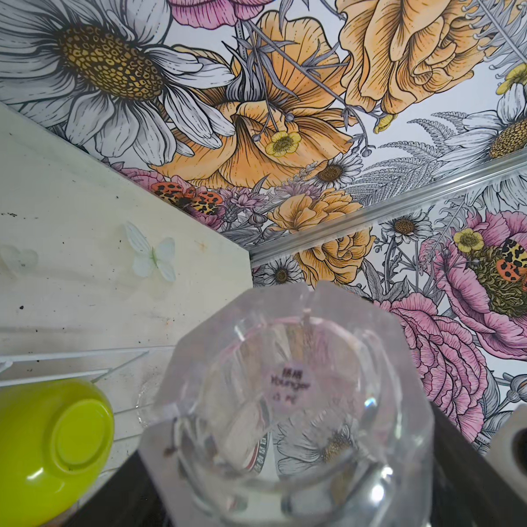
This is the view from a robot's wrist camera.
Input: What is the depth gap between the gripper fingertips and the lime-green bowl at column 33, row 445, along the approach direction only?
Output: 7.8cm
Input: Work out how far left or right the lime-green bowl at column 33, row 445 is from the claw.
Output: left by 20.0cm
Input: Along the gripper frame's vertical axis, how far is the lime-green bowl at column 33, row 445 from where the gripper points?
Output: down by 13.0cm
